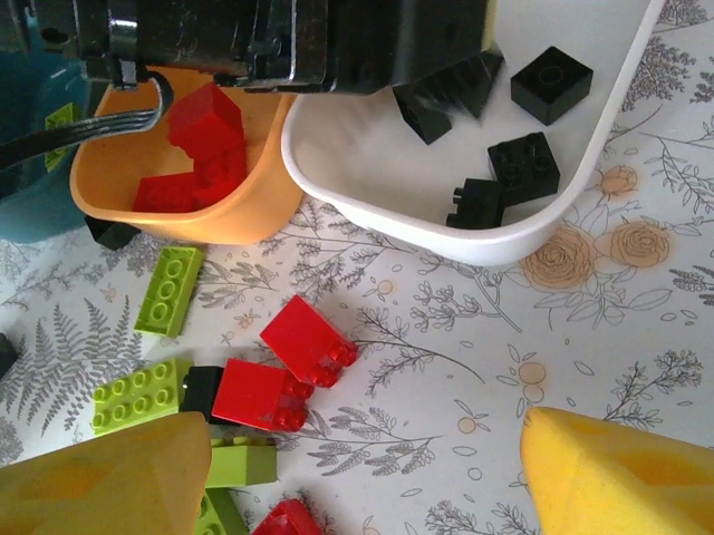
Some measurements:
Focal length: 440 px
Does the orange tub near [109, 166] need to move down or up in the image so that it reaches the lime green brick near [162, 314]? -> Down
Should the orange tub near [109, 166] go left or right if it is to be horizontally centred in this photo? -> Right
